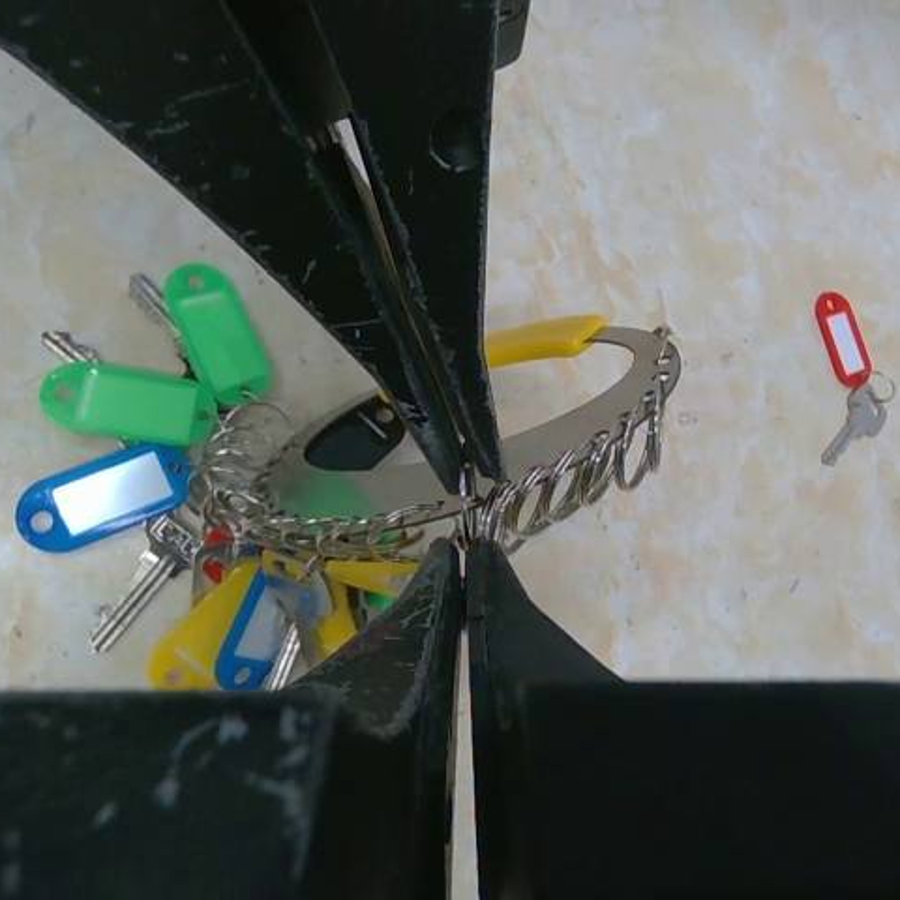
Centering the tool tip on the red-tagged key seen at (x=833, y=310) calls for a sideways translation of 173 mm to the right.
The left/right gap between the gripper fingers and the yellow tag seen at (x=182, y=657) measures 87 mm to the left.
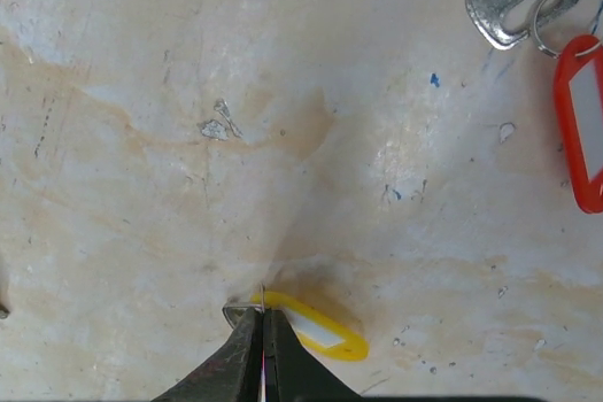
Centering the tool tip on the red oblong tag seen at (x=582, y=85) calls for a sideways translation of 81 mm to the right.
The left/right gap between the gripper fingers and the yellow tag seen at (x=322, y=334) measures 20 mm to the right.
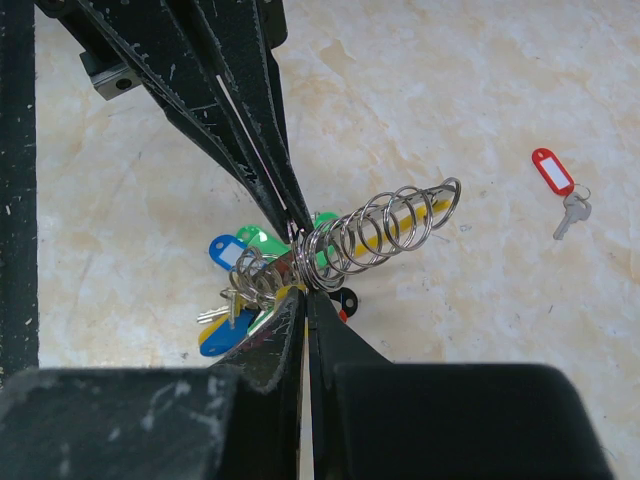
Centering the tool tip on the red-headed key calls for a sideways translation of 214 mm to the right.
